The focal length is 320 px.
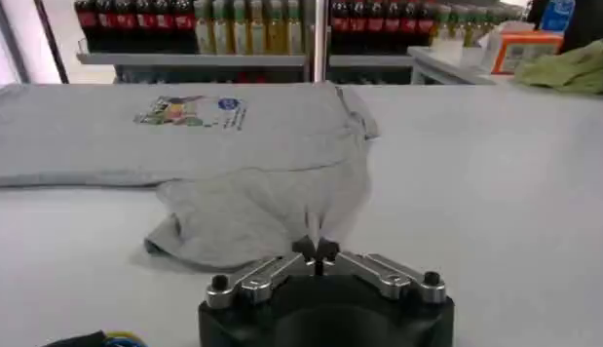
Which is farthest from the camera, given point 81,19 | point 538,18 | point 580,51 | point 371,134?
point 81,19

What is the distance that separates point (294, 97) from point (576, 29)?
1156mm

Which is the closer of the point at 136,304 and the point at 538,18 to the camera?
the point at 136,304

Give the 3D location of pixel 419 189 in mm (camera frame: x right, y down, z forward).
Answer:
(112, 15, 303)

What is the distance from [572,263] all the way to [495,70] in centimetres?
72.5

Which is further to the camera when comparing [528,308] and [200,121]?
[200,121]

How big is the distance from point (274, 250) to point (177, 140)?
0.743 feet

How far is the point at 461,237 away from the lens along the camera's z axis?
0.241 meters

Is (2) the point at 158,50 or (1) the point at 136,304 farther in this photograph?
(2) the point at 158,50

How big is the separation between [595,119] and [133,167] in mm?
667

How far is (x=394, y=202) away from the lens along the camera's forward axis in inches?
11.08

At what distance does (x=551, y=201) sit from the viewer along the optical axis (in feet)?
0.945

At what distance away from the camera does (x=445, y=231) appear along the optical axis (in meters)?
0.248

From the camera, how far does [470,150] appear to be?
0.383 m

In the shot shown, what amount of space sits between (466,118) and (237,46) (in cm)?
105.1

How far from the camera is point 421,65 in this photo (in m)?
1.137

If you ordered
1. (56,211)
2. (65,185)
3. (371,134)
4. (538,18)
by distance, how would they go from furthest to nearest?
(538,18) → (371,134) → (65,185) → (56,211)

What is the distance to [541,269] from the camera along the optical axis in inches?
8.36

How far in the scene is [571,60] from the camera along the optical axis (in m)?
0.655

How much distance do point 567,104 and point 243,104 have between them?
1.897 ft

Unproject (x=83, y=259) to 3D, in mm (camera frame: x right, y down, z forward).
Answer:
(-146, 58, 216)

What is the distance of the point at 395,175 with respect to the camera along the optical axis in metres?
0.325

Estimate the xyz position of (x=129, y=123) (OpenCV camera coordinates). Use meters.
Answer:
(-0.229, -0.066, 0.431)
